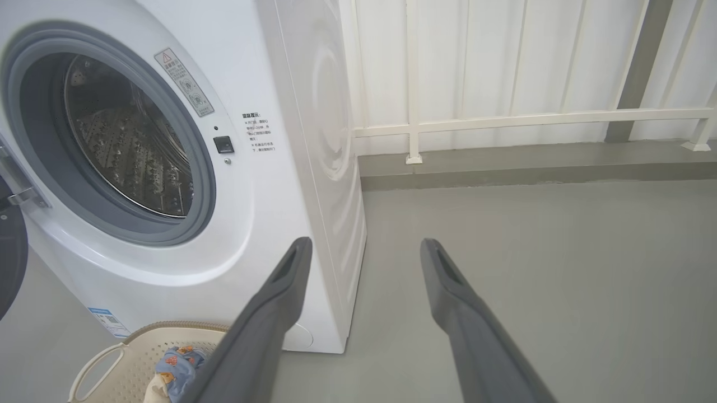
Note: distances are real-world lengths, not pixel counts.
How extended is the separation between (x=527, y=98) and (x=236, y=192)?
1.208 meters

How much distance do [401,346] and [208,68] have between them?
0.593 metres

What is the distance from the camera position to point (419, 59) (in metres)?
1.109

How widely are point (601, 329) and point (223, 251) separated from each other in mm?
778

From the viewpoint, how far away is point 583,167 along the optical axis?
1065 millimetres

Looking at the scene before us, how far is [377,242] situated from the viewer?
0.920m

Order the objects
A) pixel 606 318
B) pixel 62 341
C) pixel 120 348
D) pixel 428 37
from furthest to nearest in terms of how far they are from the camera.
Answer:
pixel 428 37 > pixel 62 341 > pixel 606 318 > pixel 120 348

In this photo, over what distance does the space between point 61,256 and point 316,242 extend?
0.535 metres

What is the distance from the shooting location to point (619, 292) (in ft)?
2.090

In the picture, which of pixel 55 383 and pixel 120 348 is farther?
pixel 55 383

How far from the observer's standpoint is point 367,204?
115.4cm

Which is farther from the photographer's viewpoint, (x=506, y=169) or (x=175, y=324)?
(x=506, y=169)

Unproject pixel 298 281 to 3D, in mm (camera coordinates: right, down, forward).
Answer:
(-19, 19, 89)

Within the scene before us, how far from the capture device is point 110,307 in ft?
1.974

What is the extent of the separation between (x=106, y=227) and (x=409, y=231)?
0.782 m

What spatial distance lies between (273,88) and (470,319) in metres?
0.315

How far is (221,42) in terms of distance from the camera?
11.21 inches

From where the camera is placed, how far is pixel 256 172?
1.187 feet

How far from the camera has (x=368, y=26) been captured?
1.068m

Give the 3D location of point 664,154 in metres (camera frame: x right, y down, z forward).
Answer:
(1.228, -0.276, 1.047)

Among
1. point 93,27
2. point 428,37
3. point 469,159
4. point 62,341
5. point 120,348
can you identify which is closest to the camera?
point 93,27

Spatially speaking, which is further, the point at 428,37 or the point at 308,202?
the point at 428,37

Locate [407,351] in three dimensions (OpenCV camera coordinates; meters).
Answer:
(0.106, 0.274, 0.589)
